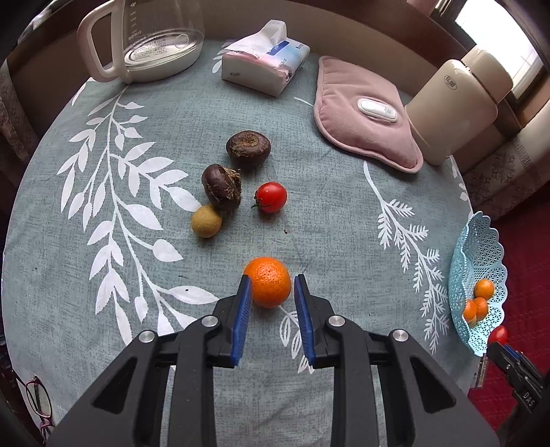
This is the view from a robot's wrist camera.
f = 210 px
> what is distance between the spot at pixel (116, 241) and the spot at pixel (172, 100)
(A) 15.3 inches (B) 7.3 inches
(B)
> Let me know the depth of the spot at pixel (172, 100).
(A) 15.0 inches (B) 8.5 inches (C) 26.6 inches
(B)
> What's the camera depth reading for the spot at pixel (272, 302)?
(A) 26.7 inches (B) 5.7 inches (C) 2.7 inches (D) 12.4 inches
(B)
